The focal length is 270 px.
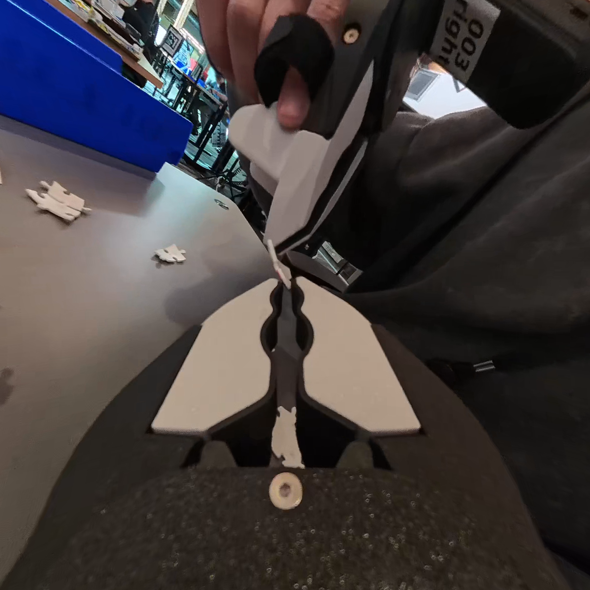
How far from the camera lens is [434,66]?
13.018 ft

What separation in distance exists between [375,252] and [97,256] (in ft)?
0.986

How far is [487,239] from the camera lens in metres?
0.240

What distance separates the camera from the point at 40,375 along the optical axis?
0.135m

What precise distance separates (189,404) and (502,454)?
0.869ft

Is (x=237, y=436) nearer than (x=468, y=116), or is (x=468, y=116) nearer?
(x=237, y=436)

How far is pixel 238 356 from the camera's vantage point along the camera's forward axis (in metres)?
0.082

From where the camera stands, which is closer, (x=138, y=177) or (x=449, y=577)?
(x=449, y=577)

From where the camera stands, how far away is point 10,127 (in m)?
0.281

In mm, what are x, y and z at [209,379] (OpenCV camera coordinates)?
(-24, 23, 74)

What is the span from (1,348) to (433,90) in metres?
5.193

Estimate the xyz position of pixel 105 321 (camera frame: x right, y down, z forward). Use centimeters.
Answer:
(-13.0, 1.8, 18.4)

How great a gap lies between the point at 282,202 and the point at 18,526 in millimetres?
163

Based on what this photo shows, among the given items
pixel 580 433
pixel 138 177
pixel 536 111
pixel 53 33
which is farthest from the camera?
pixel 138 177

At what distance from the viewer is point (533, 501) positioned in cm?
20.0

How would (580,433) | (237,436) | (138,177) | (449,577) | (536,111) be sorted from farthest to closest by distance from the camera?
(138,177) > (580,433) > (536,111) > (237,436) > (449,577)

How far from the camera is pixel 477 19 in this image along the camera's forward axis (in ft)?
0.445

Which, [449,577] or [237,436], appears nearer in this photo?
[449,577]

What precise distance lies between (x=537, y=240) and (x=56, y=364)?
1.107 feet

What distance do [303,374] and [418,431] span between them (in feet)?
0.101

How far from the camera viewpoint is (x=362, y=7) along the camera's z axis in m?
0.108

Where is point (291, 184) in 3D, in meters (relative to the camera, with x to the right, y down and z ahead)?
(-0.002, -0.050, 0.127)

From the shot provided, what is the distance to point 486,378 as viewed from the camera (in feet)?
0.779
